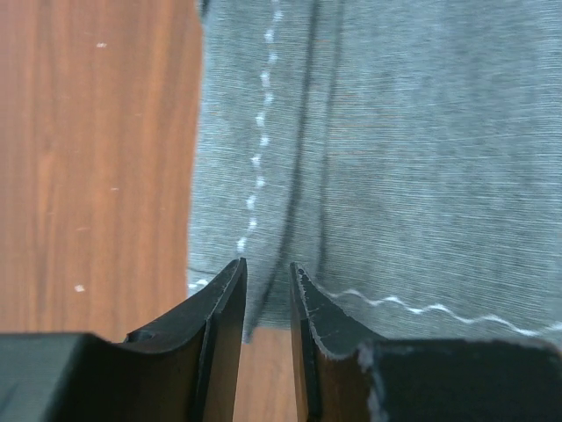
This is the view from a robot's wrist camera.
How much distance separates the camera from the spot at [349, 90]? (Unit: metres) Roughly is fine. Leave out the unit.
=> 0.18
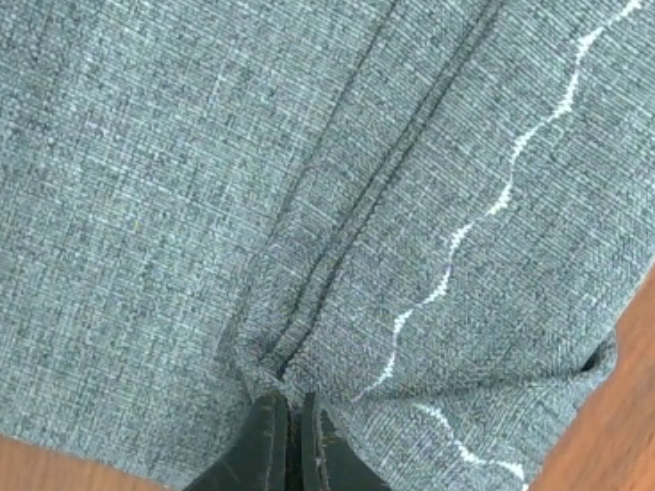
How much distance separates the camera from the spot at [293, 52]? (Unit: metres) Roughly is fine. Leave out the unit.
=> 0.15
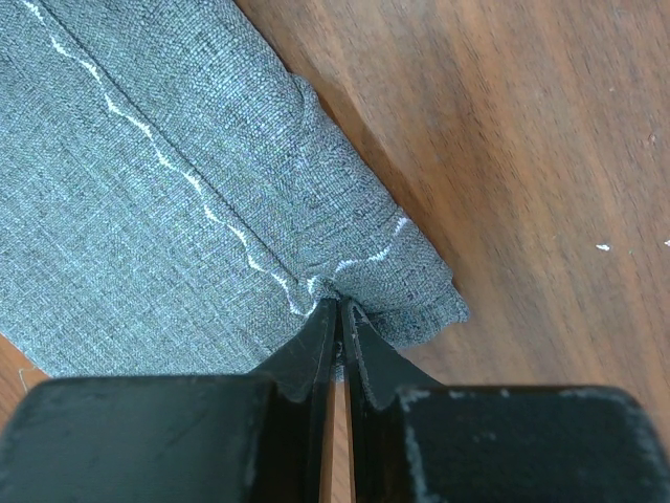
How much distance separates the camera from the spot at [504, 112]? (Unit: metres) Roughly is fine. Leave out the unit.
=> 0.12
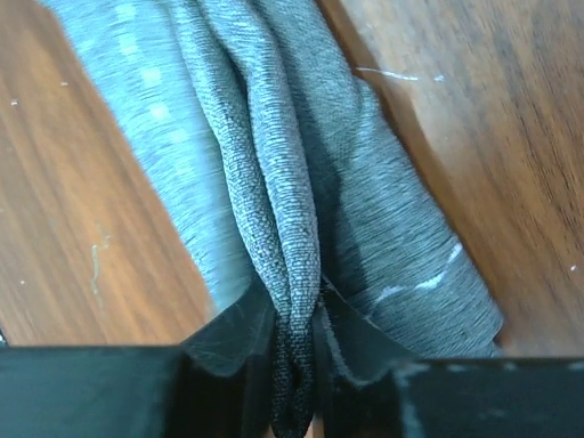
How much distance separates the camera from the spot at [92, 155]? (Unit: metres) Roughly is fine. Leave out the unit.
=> 0.21
